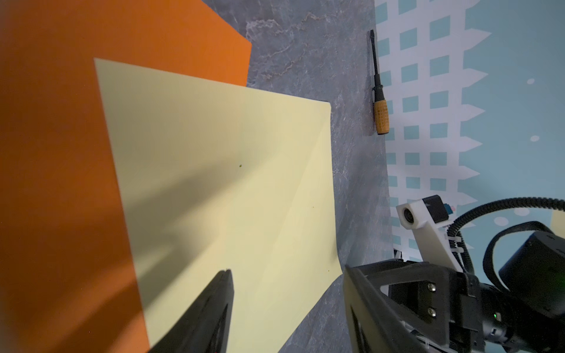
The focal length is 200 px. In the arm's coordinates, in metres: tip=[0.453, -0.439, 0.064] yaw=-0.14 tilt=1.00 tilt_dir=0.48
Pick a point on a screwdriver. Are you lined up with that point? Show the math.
Screwdriver: at (380, 113)
Where the gripper would land, going straight down: (229, 260)
Gap right in the picture ≈ 0.291 m
Gap up in the picture ≈ 0.154 m
Picture right, in the arm's axes = (cos(yaw), sin(yaw)) = (cos(-0.14), sin(-0.14)) = (0.990, -0.140)
Picture up, in the arm's axes = (-sin(yaw), cos(yaw)) = (0.140, 0.990)
Move = gap right * picture right + gap up * picture up = 0.291 * (0.990, -0.140) + 0.154 * (0.140, 0.990) = (0.310, 0.112) m
Target = tip + move = (0.453, -0.439) + (0.310, 0.112) = (0.763, -0.327) m
Distance to move = sqrt(0.310^2 + 0.112^2) = 0.330 m
Lined up (within 0.02 m)? 0.330 >= 0.02, so no
